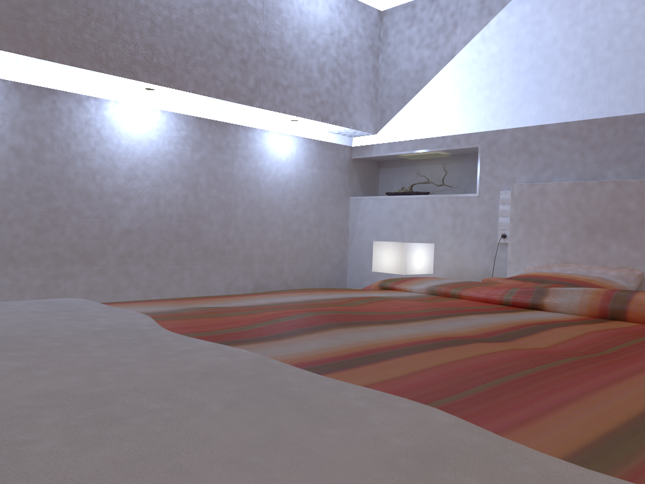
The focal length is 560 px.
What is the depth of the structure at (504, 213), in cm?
308.2
